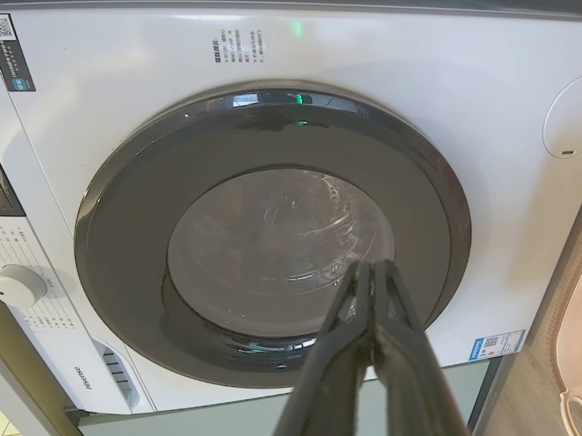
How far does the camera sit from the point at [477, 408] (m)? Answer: 0.767 m
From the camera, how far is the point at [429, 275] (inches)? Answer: 20.1 in
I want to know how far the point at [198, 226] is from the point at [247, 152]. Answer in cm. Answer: 13.6 cm
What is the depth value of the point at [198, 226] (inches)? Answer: 20.6 in
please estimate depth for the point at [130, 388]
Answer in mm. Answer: 690 mm
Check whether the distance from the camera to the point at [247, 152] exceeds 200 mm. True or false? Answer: true
